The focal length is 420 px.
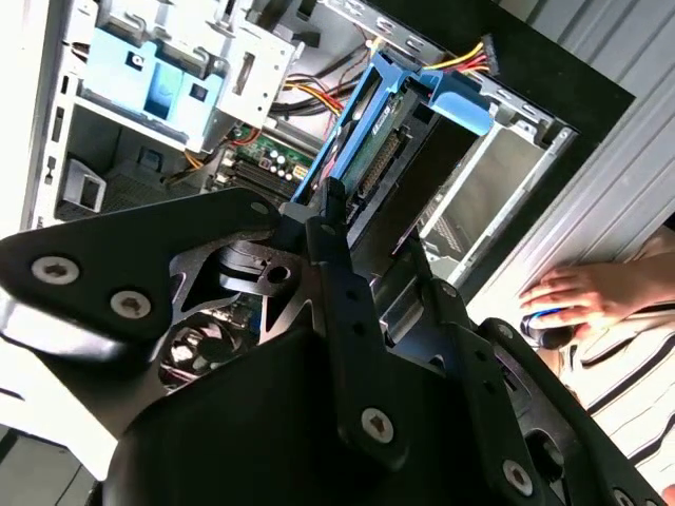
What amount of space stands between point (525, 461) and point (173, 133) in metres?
0.293

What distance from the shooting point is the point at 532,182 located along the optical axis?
1.016 feet

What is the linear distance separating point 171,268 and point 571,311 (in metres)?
0.546

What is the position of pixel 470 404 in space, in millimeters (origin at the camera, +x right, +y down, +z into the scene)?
(26, 30, 80)

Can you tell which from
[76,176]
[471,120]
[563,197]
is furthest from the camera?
[563,197]

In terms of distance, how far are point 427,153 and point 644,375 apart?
2.476 ft

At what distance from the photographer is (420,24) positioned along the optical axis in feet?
0.829

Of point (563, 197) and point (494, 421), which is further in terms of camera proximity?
point (563, 197)

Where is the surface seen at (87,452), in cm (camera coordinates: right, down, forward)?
(-3.9, 3.2, 6.5)

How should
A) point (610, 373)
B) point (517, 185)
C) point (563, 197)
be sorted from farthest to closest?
point (610, 373), point (563, 197), point (517, 185)

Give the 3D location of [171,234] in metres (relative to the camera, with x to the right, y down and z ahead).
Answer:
(-0.034, -0.003, 0.087)

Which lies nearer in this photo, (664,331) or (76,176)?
(76,176)

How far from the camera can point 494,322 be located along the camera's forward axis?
0.402ft

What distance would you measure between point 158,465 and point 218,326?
0.468 metres

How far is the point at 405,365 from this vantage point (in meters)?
0.088

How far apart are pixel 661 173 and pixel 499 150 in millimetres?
236

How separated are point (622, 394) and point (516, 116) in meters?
0.661

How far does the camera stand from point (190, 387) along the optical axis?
0.066m

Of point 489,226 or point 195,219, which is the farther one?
point 489,226

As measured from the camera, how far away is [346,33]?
1.333 ft

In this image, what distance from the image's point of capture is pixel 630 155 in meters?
0.475

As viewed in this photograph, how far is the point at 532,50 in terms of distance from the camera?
0.853 feet

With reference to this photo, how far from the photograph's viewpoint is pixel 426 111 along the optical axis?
0.128m
